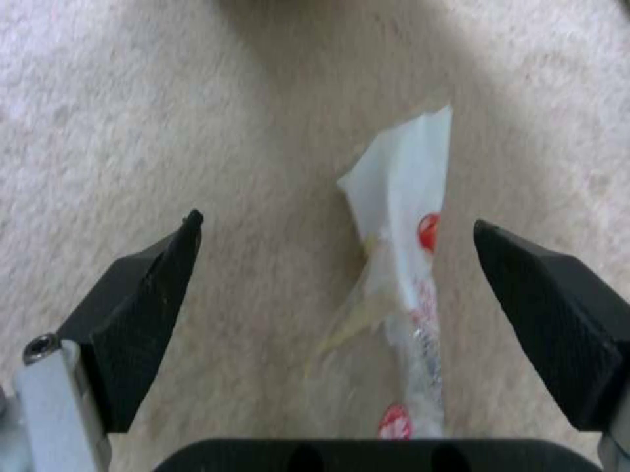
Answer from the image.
### depth from camera for point (477, 33)
[centimetres]
23.3 cm

### What's the length of the vector from the carpet at pixel (132, 118) to point (599, 198)? [centimetres]
26.8 cm

### Say the depth of the carpet at pixel (132, 118). [centimetres]
17.5 cm

### What's the depth to point (61, 32)? [centimetres]
18.9 cm

### Pick the farther one: point (136, 121) or point (281, 345).
point (136, 121)

### Distance of point (271, 374) from the lens? [centimetres]
13.4 cm

